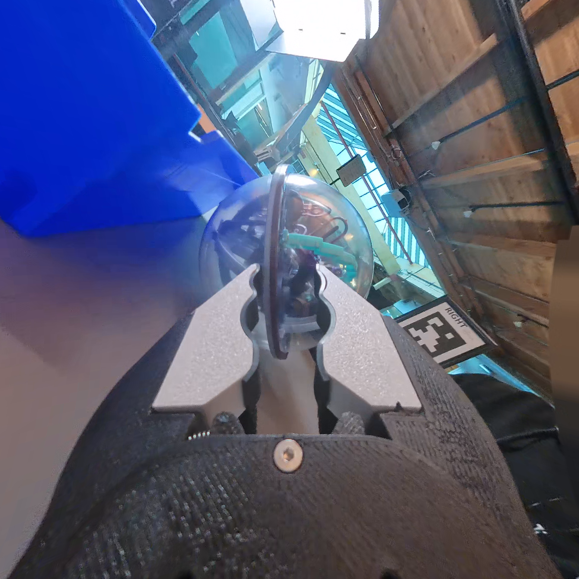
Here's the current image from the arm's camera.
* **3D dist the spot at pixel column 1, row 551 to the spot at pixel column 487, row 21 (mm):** 4087
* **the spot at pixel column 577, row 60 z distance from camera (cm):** 198.4
